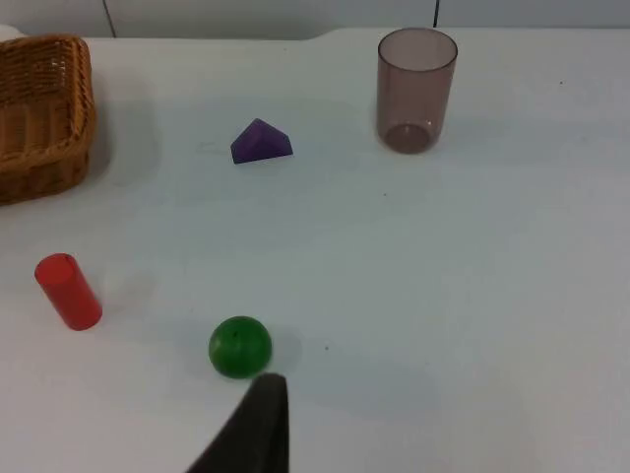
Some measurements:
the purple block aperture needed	2 inches
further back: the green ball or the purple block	the purple block
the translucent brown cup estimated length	4 inches
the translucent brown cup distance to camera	20 inches
